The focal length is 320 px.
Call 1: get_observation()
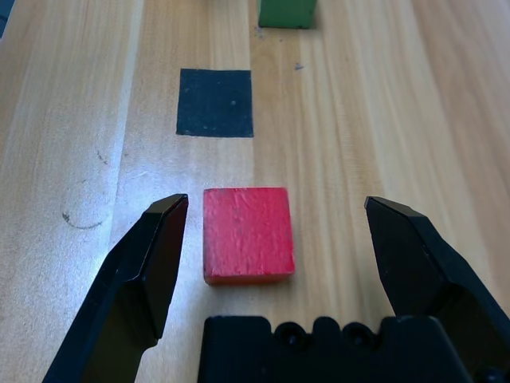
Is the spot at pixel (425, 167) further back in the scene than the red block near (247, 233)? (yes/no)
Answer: yes
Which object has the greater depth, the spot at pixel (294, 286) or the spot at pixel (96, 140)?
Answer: the spot at pixel (96, 140)
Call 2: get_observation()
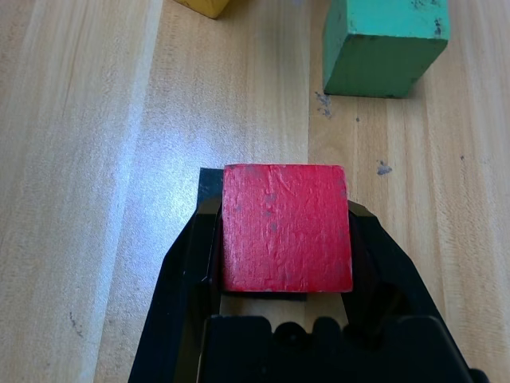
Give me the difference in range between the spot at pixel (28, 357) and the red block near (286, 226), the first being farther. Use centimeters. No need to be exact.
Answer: 2cm
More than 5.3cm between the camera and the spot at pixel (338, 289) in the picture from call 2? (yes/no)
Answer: yes
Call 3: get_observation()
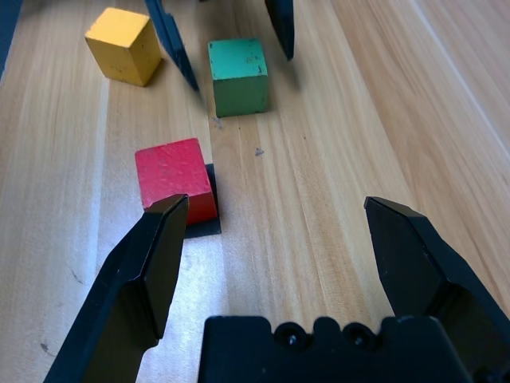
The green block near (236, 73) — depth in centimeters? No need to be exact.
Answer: 23cm
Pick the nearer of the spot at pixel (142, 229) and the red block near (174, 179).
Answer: the spot at pixel (142, 229)
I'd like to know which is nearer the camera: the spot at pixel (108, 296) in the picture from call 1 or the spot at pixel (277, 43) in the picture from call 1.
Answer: the spot at pixel (108, 296) in the picture from call 1
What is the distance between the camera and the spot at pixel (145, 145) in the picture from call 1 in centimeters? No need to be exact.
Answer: 20cm
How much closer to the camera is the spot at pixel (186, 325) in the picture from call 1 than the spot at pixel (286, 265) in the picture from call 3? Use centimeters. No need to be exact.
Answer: 5cm
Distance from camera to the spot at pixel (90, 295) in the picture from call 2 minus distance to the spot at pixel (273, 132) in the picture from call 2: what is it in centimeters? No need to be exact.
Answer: -2cm
